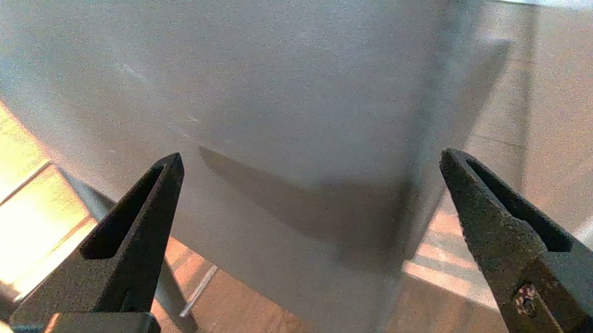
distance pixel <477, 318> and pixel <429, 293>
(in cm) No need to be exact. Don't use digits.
ten centimetres

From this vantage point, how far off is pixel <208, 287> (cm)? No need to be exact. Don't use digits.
seventy-six centimetres

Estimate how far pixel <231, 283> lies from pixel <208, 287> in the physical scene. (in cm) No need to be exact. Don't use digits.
six centimetres

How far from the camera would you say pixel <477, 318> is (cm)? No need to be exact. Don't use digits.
sixty-eight centimetres

